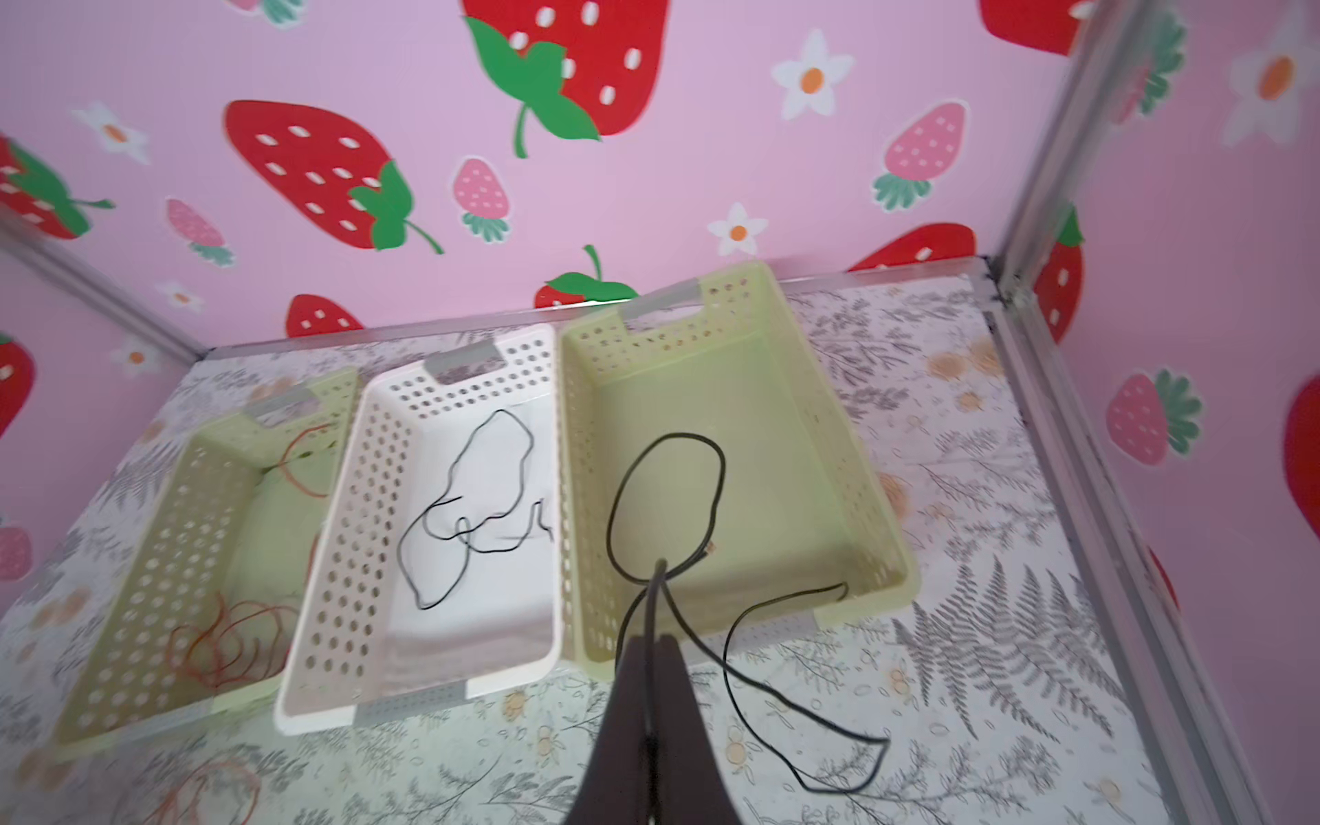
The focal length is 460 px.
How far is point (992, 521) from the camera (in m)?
0.342
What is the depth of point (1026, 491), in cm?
34.7
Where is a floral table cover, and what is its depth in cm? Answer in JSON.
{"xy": [978, 674], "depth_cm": 29.8}
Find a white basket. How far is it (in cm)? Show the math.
Position in the image: (387, 660)
Opposite edges: (413, 363), (419, 712)
Size in pixels = √((419 − 413)² + (712 − 363)²) = 349 px
Actual size ≈ 30.2 cm
Depth = focal length × actual size / size in pixels = 460 × 30.2 / 349 = 39.8 cm
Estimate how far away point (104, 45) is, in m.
0.430
